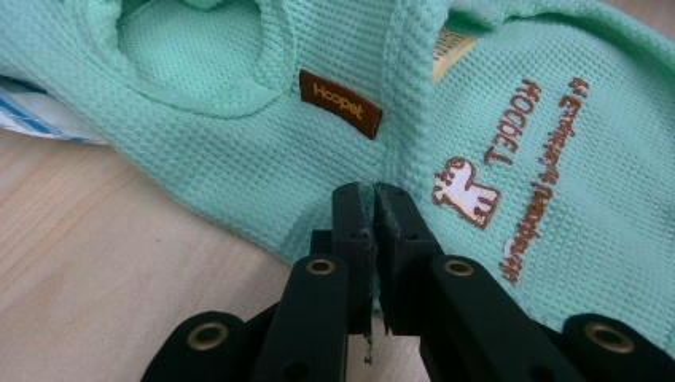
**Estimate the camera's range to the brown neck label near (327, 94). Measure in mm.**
101 millimeters

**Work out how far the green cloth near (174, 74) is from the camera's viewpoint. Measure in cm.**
10.5 centimeters

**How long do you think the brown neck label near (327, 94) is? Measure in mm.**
28 millimeters

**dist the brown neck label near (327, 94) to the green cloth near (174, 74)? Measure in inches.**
1.9 inches

